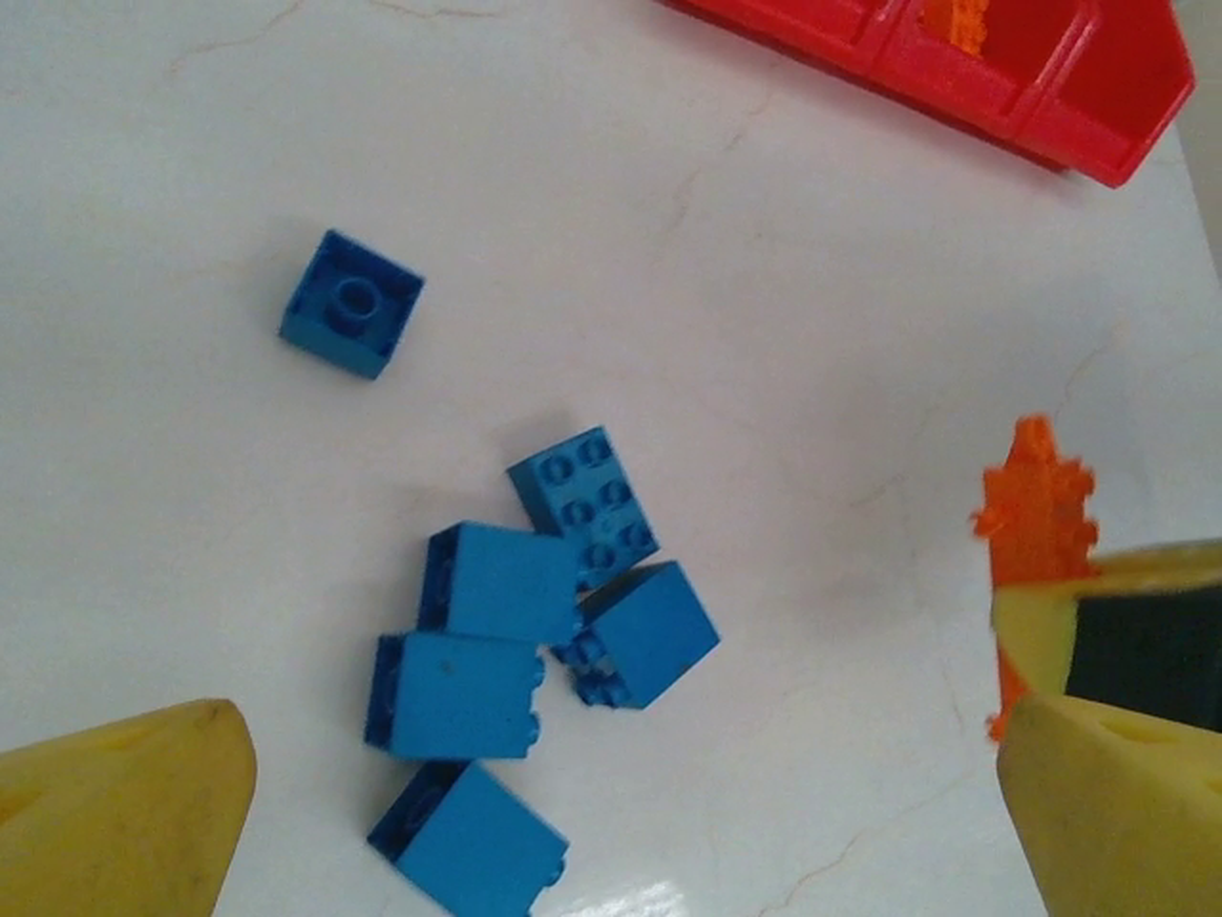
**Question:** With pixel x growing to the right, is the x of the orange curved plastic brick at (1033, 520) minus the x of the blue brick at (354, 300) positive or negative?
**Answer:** positive

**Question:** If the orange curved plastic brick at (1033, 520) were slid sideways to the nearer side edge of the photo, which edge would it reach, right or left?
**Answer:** right

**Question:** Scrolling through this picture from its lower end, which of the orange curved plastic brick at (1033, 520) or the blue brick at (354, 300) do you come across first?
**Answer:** the orange curved plastic brick

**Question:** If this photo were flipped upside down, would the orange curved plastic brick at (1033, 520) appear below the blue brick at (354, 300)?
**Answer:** no

